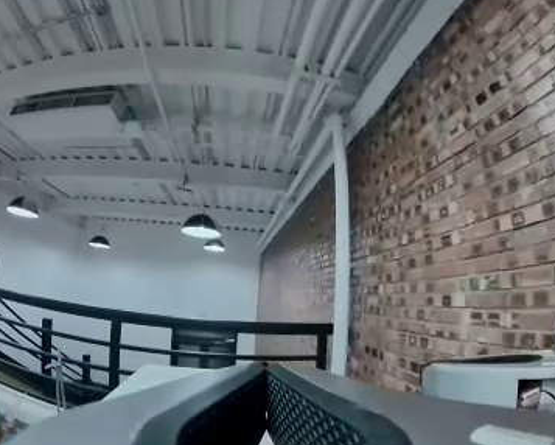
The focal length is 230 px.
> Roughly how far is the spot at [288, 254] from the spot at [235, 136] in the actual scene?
As the crow flies, the spot at [288, 254] to the spot at [235, 136] is 6.1 ft.
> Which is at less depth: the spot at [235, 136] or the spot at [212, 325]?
When the spot at [235, 136] and the spot at [212, 325] are compared by distance to the camera, the closer is the spot at [212, 325].
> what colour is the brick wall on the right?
reddish brown
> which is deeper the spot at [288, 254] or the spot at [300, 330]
Looking at the spot at [288, 254] and the spot at [300, 330], the one further back is the spot at [288, 254].
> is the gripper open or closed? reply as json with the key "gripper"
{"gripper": "closed"}
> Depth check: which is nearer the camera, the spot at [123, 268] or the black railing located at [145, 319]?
Measured from the camera, the closer of the spot at [123, 268] and the black railing located at [145, 319] is the black railing located at [145, 319].
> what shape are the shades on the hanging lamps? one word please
dome
